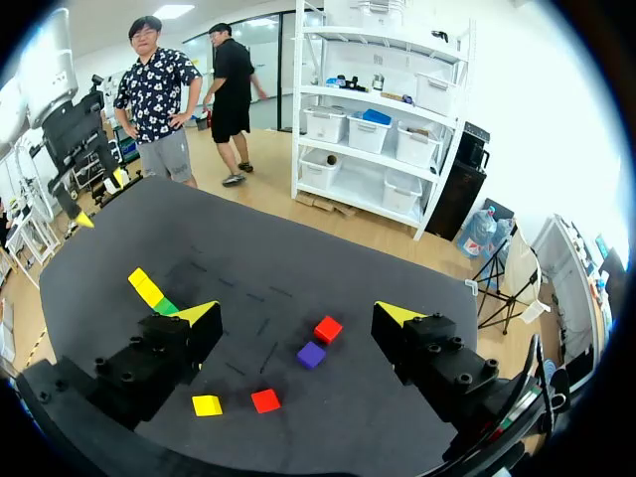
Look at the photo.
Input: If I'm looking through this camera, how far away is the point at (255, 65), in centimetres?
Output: 254 centimetres
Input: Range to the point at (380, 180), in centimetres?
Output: 180 centimetres
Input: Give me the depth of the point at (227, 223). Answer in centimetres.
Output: 50 centimetres
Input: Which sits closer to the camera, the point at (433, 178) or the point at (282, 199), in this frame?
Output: The point at (433, 178)
